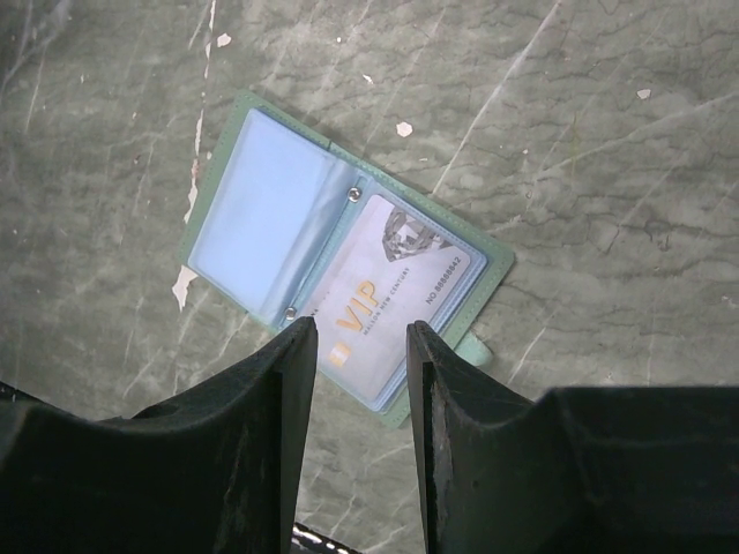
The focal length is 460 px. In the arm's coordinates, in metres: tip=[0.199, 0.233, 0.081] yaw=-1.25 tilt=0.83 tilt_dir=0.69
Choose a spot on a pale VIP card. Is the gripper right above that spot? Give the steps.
Pale VIP card: pixel (390, 274)
Going straight down, the gripper lands at: (422, 295)
Gap right in the image ~ -0.016 m
Gap up in the image ~ 0.009 m
Image right, in the arm's axes = (cos(yaw), sin(yaw)) = (cos(-1.25), sin(-1.25)) = (0.315, -0.949)
Image up, in the arm's axes = (-sin(yaw), cos(yaw)) = (0.949, 0.315)
Move = gap right * image right + gap up * image up = -0.016 * (0.315, -0.949) + 0.009 * (0.949, 0.315) = (0.004, 0.018) m
New position = tip + move = (0.199, 0.233) + (0.004, 0.018) = (0.203, 0.251) m
Length of the move = sqrt(0.004**2 + 0.018**2) = 0.018 m
Lined up (within 0.02 m)? 0.018 < 0.02, so yes
